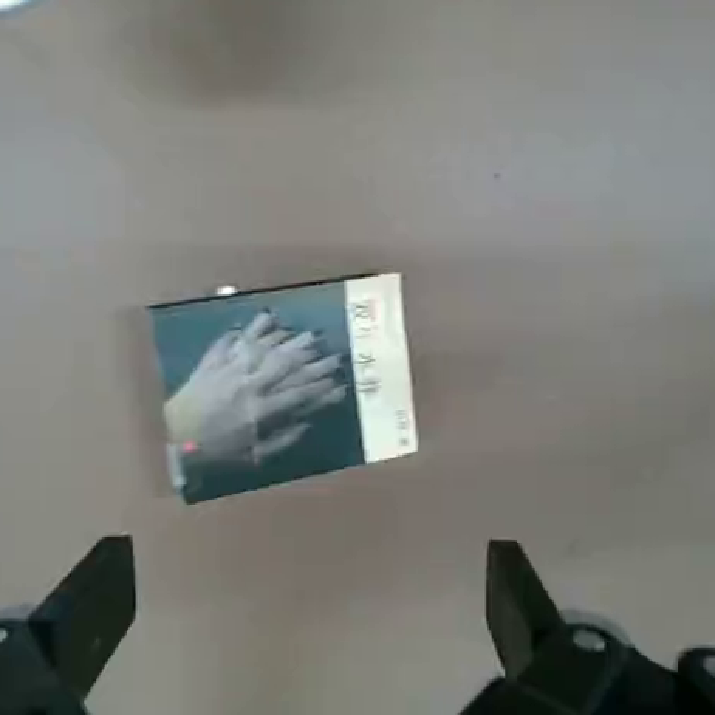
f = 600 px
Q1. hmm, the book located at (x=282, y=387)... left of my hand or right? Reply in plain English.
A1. Looks like left.

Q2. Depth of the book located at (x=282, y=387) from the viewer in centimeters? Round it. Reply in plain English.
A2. The book located at (x=282, y=387) sits about 50 cm away.

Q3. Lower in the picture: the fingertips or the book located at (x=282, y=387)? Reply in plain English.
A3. In the picture, the fingertips appear lower than the book located at (x=282, y=387).

